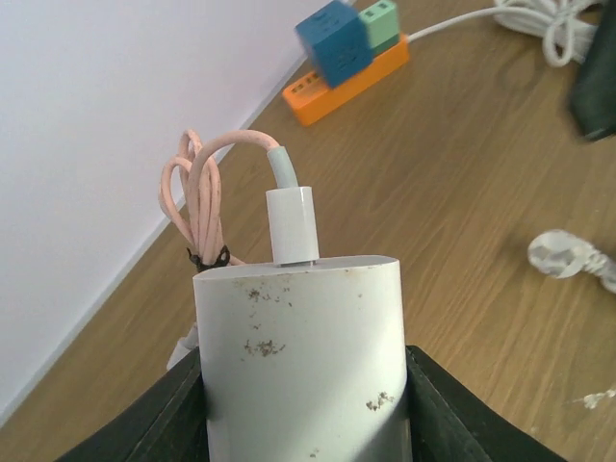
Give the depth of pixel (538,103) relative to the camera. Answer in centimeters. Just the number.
37.0
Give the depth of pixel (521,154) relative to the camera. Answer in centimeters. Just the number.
35.0
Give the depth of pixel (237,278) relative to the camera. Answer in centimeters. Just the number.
7.1
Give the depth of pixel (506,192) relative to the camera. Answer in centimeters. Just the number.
33.7
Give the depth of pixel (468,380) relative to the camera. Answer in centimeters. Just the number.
27.5
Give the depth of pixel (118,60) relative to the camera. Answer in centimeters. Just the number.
38.2
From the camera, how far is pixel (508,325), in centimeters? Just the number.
28.4
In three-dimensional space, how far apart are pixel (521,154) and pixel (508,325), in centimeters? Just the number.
16.5
